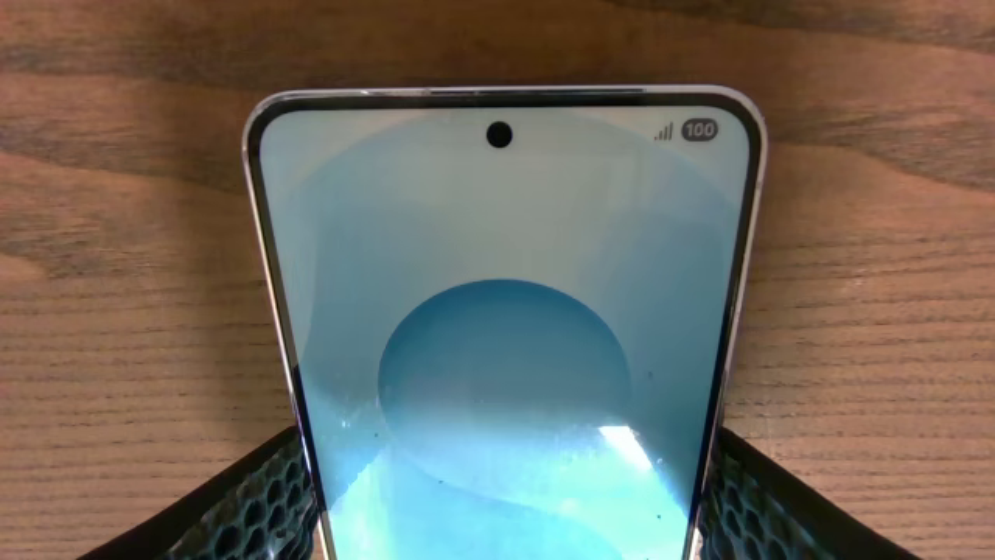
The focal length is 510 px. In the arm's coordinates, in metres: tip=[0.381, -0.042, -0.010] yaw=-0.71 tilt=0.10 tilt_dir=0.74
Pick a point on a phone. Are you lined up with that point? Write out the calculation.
Phone: at (506, 226)
Spot straight below the gripper: (495, 460)
Offset right in the image ≈ 0.001 m
Offset up in the image ≈ 0.048 m
Image right, in the arm's axes = (cos(yaw), sin(yaw)) = (cos(-0.71), sin(-0.71)) = (0.758, -0.652)
Image up, in the arm's axes = (-sin(yaw), cos(yaw)) = (0.652, 0.758)
Move = offset right · image right + offset up · image up = 0.001 · (0.758, -0.652) + 0.048 · (0.652, 0.758) = (0.032, 0.036) m
Goal = tip + move = (0.381, -0.042) + (0.032, 0.036) = (0.413, -0.006) m
Distance to move = √(0.032² + 0.036²) = 0.048 m
Lined up (within 0.02 m)? 0.048 ≥ 0.02, so no
